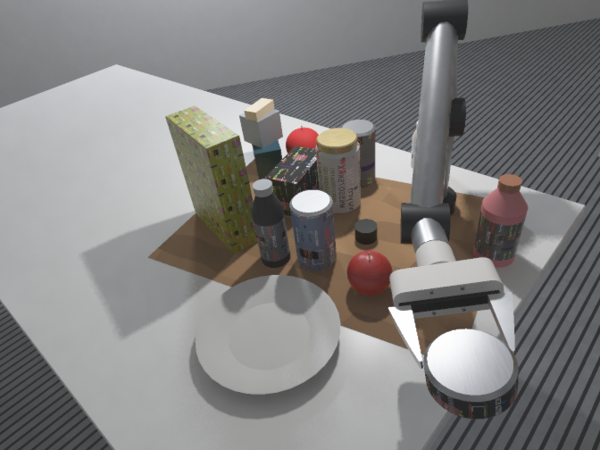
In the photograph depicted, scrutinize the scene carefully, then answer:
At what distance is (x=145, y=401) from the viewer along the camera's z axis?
582 mm

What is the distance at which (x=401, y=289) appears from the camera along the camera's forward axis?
1.717 ft

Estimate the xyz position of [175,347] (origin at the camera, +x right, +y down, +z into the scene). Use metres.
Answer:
(-0.181, 0.178, 0.645)

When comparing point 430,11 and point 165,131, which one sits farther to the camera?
point 165,131

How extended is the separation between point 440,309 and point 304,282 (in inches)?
9.09

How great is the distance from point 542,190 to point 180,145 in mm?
1656

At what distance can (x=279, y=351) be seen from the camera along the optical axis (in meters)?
0.62

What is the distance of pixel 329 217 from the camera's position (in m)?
0.68

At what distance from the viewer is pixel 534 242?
0.74 metres

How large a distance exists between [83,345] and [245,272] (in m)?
0.27

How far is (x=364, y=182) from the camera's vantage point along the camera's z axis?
0.90 meters

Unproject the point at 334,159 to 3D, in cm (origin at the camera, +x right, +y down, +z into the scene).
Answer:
(5.9, -11.3, 76.8)

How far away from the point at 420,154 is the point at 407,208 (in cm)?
8.6

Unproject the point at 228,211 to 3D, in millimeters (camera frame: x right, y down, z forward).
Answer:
(-119, -23, 737)

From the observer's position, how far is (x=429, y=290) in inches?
20.28

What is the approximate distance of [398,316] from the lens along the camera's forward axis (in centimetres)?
51.1

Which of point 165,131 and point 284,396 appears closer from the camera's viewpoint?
point 284,396

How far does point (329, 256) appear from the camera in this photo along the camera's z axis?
720mm

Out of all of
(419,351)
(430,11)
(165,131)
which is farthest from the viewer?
(165,131)

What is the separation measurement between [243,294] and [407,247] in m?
0.29

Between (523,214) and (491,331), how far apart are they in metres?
0.17

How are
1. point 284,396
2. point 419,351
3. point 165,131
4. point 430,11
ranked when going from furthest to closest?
point 165,131 > point 430,11 > point 284,396 > point 419,351

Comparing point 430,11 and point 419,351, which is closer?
point 419,351
